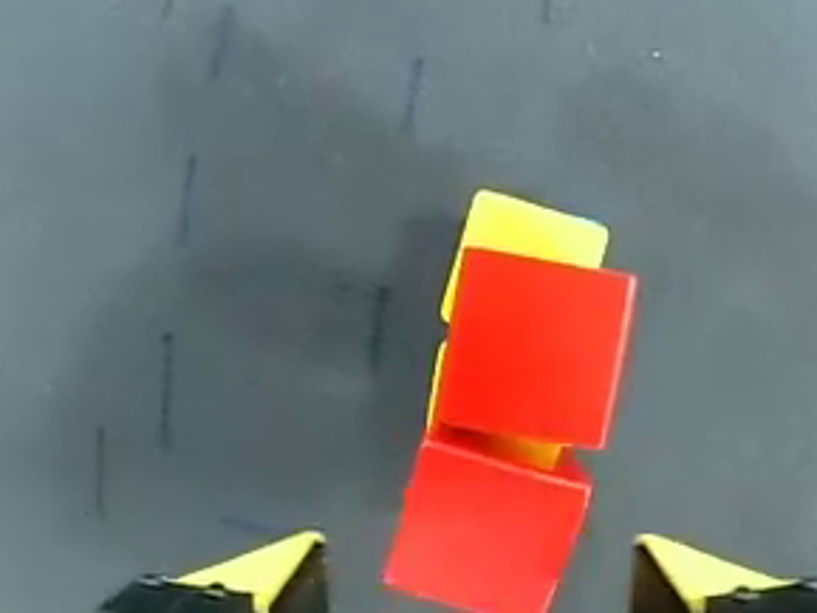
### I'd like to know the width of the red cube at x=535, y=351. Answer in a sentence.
To grasp the red cube at x=535, y=351, the gripper must open about 3.0 cm.

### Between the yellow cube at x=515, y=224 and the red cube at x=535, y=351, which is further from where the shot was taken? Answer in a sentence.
Between the red cube at x=535, y=351 and the yellow cube at x=515, y=224, the more distant from the lens is the yellow cube.

